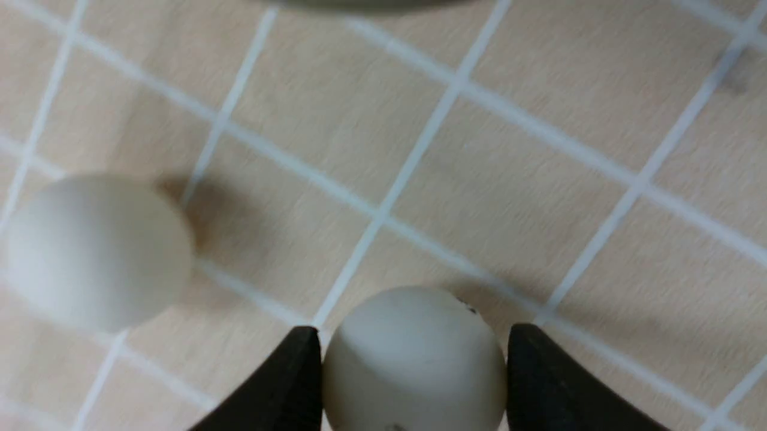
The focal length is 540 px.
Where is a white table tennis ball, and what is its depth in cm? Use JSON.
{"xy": [414, 367], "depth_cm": 9.5}
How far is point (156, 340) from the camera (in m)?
0.156
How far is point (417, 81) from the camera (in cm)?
13.0
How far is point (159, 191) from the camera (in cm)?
14.7
